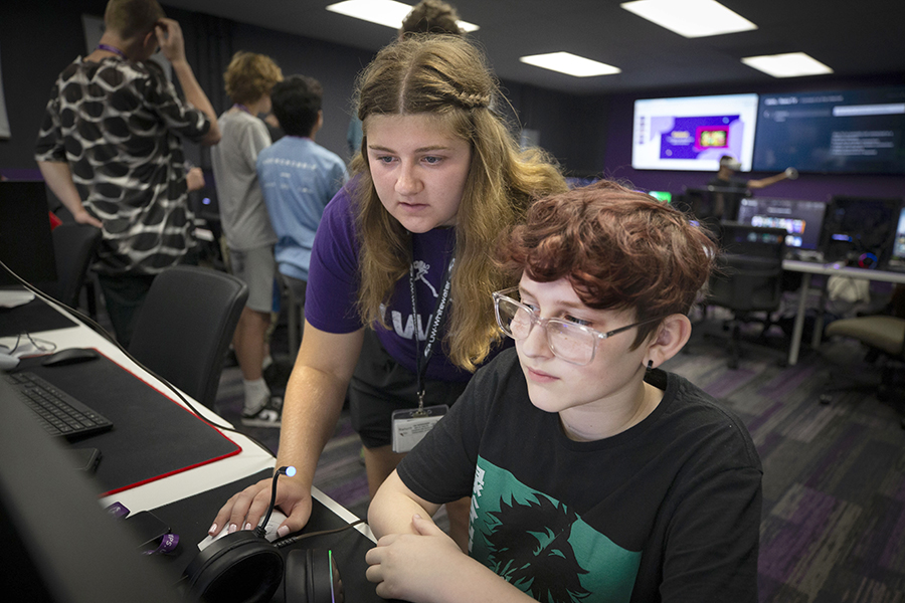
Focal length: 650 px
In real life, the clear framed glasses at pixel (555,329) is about 17.2 centimetres long.
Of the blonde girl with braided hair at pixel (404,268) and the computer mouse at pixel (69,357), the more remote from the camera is the computer mouse.
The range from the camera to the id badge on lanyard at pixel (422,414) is 102.2 centimetres.
